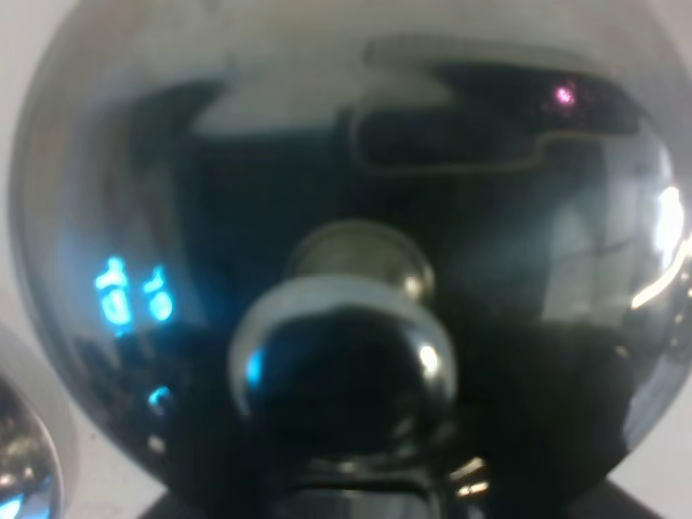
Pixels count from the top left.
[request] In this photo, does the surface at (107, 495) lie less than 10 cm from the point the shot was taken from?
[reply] No
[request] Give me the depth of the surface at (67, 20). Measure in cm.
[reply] 15.5 cm
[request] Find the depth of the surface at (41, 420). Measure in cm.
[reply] 18.3 cm
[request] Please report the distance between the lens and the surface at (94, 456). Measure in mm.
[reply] 191 mm
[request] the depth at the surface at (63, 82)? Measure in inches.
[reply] 6.2 in
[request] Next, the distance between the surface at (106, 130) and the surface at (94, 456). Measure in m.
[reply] 0.095 m
